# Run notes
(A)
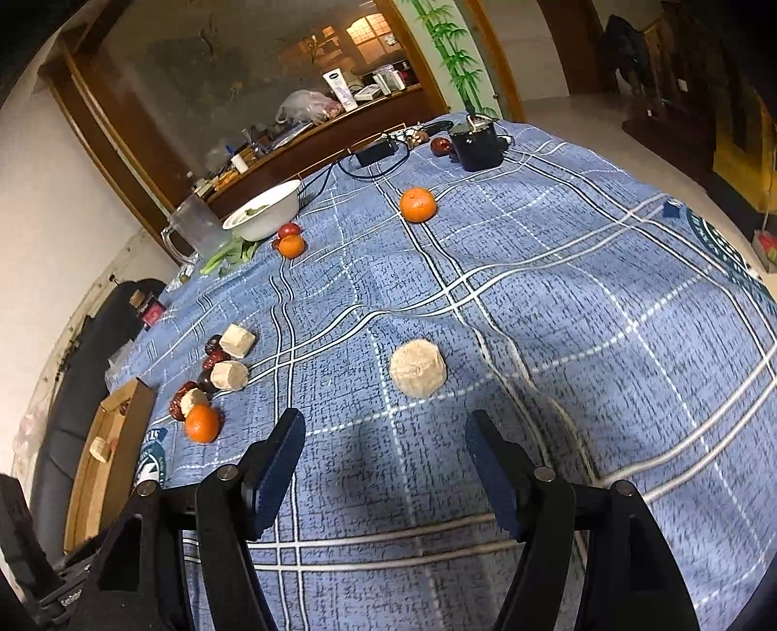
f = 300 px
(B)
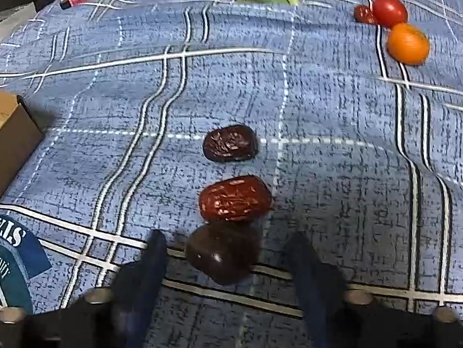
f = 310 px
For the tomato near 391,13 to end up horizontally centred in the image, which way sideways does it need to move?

left

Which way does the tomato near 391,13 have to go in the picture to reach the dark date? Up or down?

down

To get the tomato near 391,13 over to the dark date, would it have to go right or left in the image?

left

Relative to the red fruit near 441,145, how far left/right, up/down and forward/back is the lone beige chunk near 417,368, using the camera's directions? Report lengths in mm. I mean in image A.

left by 66 mm, then down by 294 mm, then back by 213 mm

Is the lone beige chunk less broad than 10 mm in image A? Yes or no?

no

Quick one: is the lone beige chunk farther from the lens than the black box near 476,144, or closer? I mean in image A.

closer

